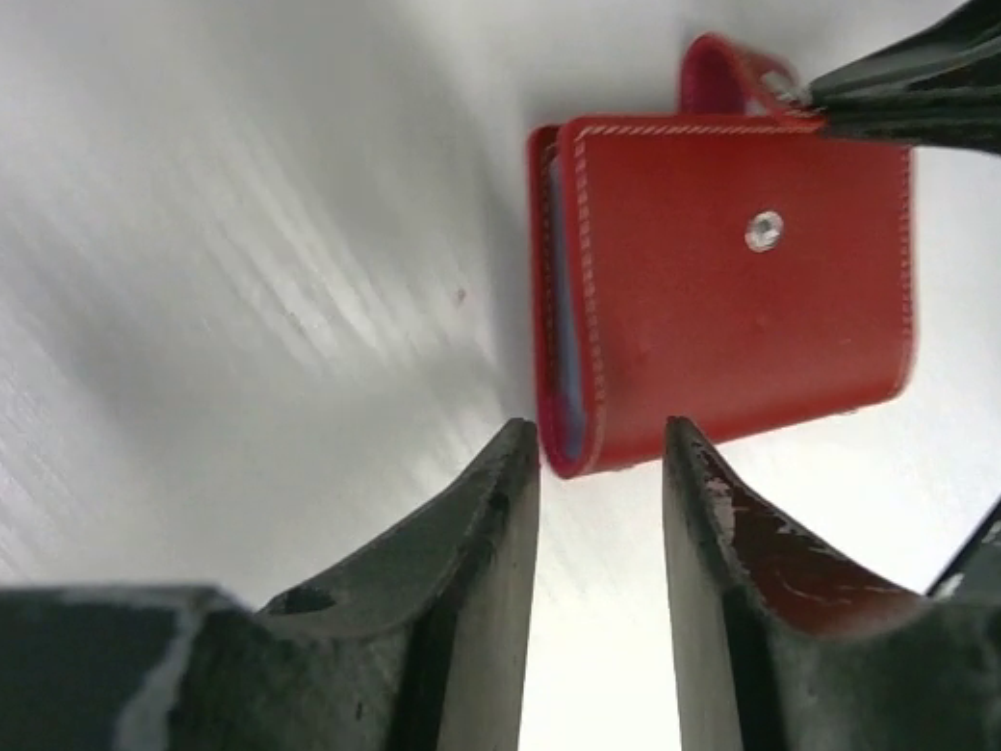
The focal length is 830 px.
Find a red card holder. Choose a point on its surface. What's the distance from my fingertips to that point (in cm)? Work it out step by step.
Where the fingertips would meet: pixel (599, 437), depth ≈ 14.9 cm
Red card holder: pixel (718, 226), depth ≈ 18.1 cm
Ahead = object depth − fingertip depth = 18.1 − 14.9 = 3.2 cm
Right of the fingertips ≈ 2.6 cm
Down from the fingertips ≈ -4.2 cm
Straight-line distance = √(ahead² + right² + down²) = √(3.2² + 2.6² + (-4.2)²) = 5.9 cm
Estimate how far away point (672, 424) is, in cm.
13.9
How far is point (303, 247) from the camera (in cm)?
15.4
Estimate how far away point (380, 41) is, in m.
0.159
